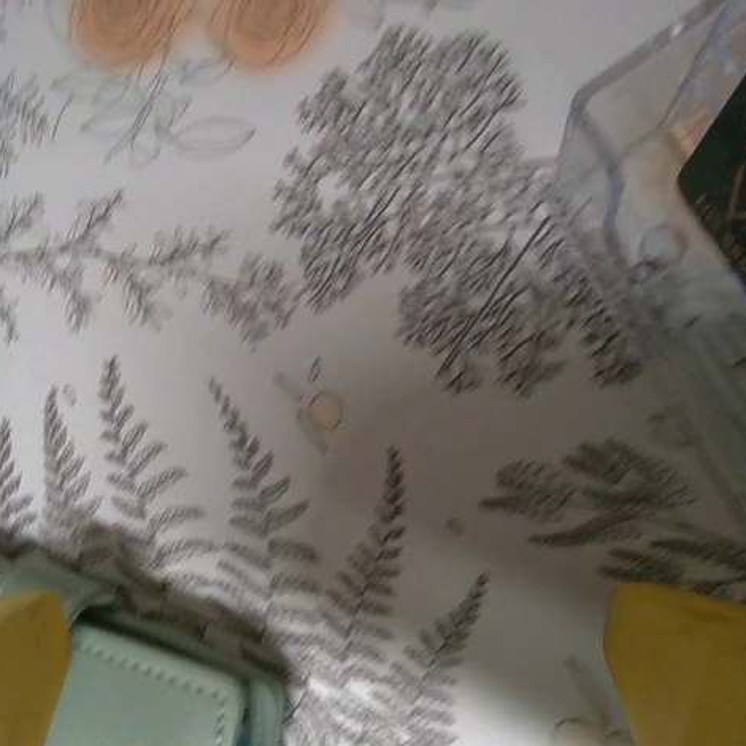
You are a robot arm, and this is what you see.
Query: What's the left-right and up-down distance between where the gripper is pointing and the small sage-green folding wallet at pixel [151, 694]?
A. left: 35 mm, down: 33 mm
B. right: 35 mm, up: 33 mm
C. left: 35 mm, up: 33 mm
D. right: 35 mm, down: 33 mm
Result: A
Query: In the approach direction, what's the distance between the fingertips and the small sage-green folding wallet at pixel [151, 694]? A rough figure will do.
Result: 13 mm
